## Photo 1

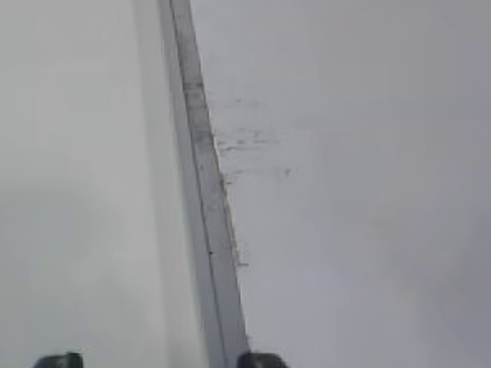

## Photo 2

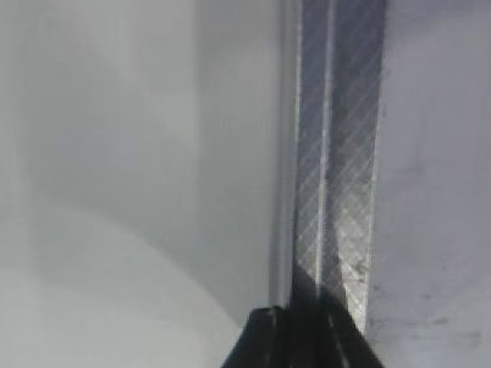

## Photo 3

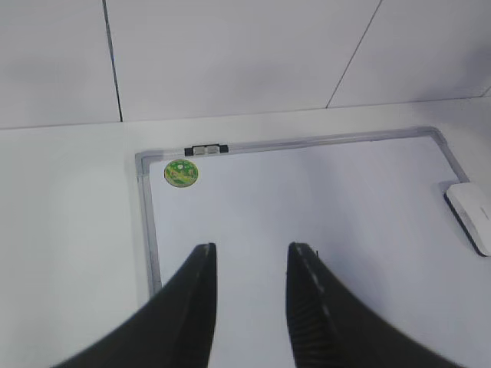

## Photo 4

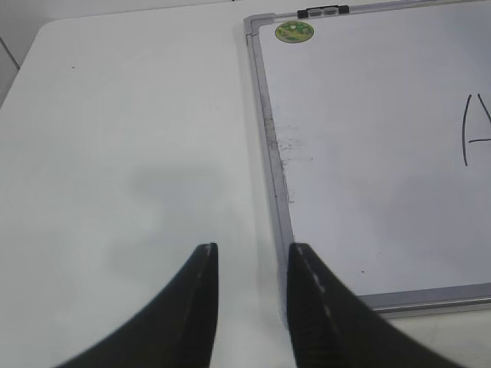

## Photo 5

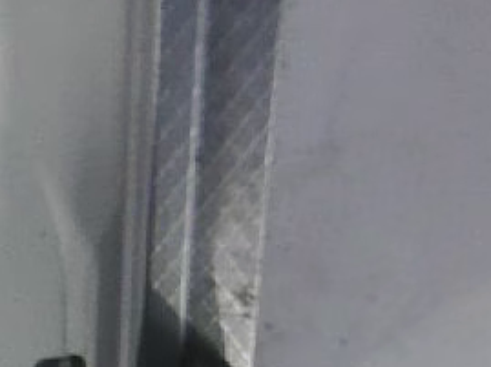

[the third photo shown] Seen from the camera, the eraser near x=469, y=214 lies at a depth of 63 cm.
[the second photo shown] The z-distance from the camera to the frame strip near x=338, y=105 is 11 cm.
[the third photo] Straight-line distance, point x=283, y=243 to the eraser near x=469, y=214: 32 cm.
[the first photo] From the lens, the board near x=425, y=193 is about 40 cm away.
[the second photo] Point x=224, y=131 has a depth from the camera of 11 cm.
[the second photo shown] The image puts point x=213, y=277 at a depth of 12 cm.
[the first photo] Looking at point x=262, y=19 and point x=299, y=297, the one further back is point x=262, y=19.
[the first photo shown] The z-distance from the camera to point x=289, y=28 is 47 cm.
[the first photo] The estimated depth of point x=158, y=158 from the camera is 41 cm.
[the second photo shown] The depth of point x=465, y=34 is 10 cm.
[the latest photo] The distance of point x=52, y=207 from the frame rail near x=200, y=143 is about 2 cm.
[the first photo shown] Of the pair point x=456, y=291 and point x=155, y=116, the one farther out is point x=155, y=116.
